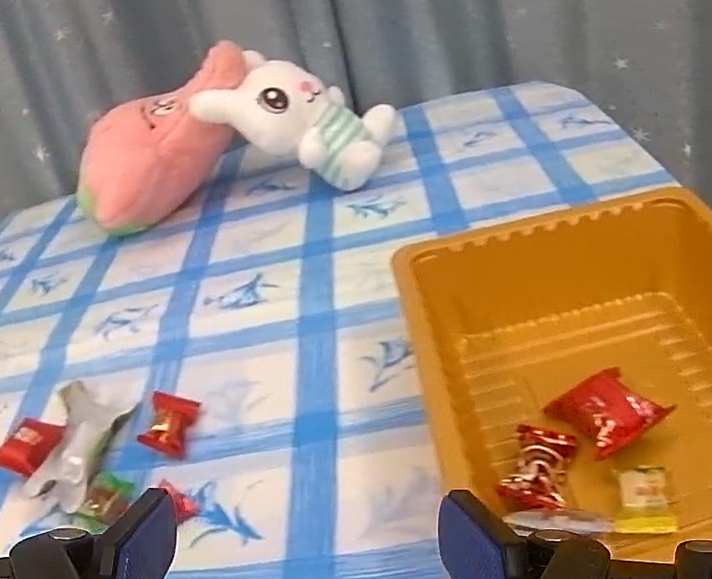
| nearest to cam (pixel (x=389, y=14)|pixel (x=166, y=354)) | pixel (x=166, y=354) |
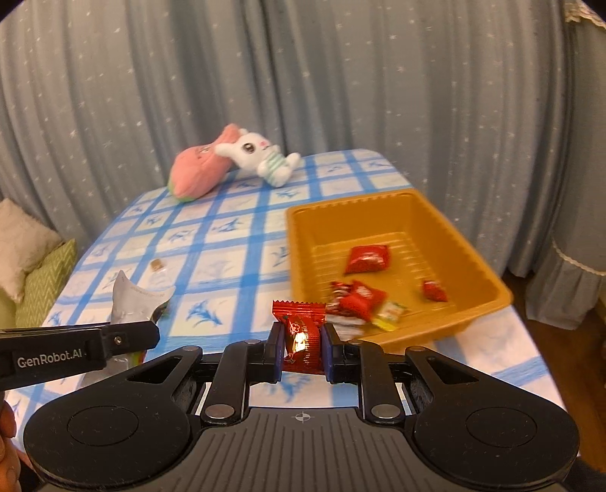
| nearest to cam (pixel (x=352, y=258)|pixel (x=478, y=73)) | pixel (x=352, y=258) |
